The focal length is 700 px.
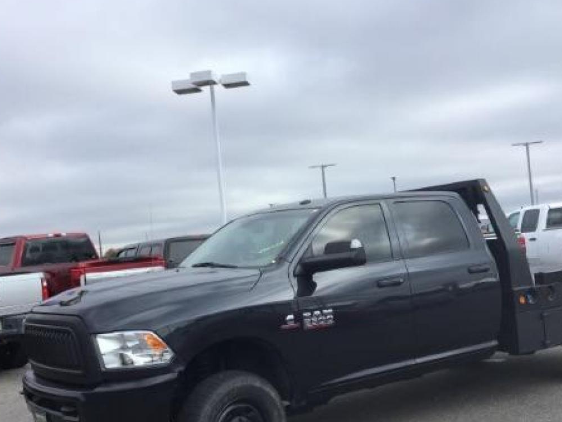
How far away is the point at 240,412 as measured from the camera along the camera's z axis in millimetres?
4506

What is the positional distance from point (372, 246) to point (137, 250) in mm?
12114

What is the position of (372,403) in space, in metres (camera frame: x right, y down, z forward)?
(0.86, 1.80, 6.48)

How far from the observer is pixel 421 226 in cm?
591

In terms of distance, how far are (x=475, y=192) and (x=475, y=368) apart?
85.4 inches

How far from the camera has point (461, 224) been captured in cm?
620

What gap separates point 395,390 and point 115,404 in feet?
11.7

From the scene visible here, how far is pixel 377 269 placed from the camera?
17.7ft

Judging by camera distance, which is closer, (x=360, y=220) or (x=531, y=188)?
(x=360, y=220)

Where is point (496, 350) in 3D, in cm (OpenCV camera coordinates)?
(193, 124, 618)

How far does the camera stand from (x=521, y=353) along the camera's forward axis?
20.3ft

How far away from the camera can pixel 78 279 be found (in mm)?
10253

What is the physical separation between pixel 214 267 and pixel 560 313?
337 centimetres

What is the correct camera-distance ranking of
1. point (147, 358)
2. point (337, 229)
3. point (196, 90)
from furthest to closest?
point (196, 90)
point (337, 229)
point (147, 358)

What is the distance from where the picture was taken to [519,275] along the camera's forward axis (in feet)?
20.7

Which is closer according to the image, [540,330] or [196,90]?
[540,330]

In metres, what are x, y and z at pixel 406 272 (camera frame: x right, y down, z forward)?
(0.99, 0.49, 5.52)

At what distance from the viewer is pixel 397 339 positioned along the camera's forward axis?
17.5 ft

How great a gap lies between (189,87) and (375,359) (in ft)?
57.3

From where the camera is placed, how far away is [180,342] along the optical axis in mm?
4317

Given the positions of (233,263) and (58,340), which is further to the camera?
(233,263)

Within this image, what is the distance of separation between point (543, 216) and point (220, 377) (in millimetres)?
11800

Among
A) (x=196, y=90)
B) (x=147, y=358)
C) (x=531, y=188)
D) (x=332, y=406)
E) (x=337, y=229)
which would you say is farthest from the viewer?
(x=531, y=188)
